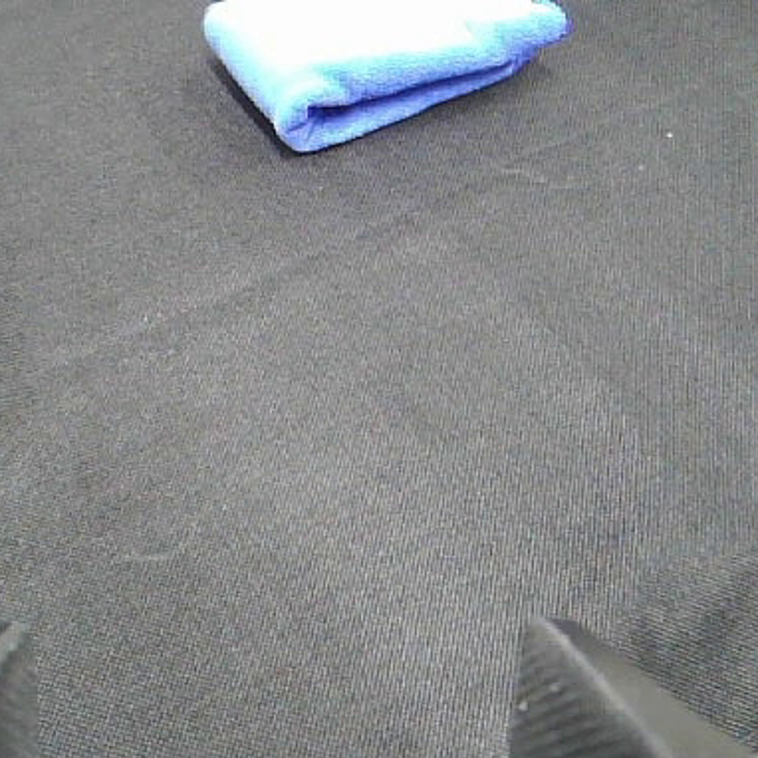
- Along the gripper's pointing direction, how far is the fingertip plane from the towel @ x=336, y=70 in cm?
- That'd be 41.5 centimeters.
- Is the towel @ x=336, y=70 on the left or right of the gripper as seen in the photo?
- Going by the photo, right.
